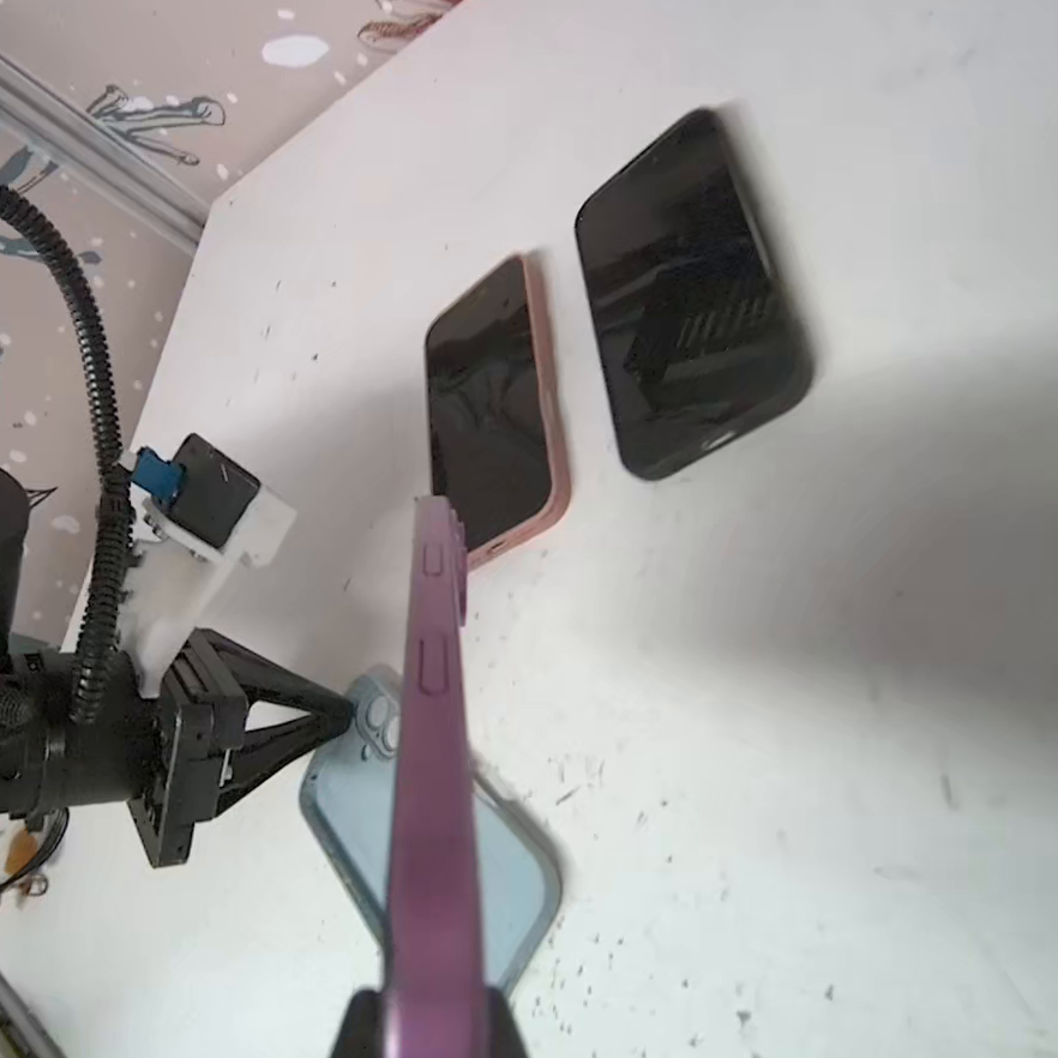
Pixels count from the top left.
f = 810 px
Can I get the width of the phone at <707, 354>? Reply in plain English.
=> Looks like 73 millimeters.
